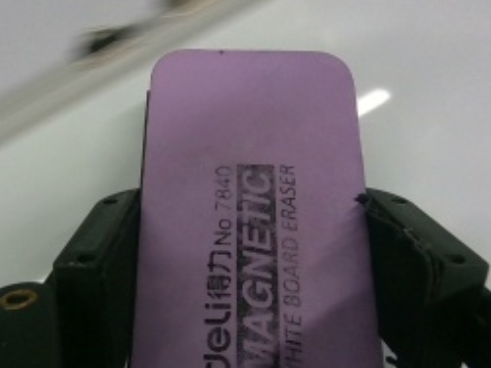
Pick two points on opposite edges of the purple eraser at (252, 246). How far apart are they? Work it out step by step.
Physical size ≈ 4.5 cm
Edges: (139, 246), (366, 246)
Apparent size = 366 - 139 = 227 px
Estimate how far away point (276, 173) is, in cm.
8.8
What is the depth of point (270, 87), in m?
0.095
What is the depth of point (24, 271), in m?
0.125
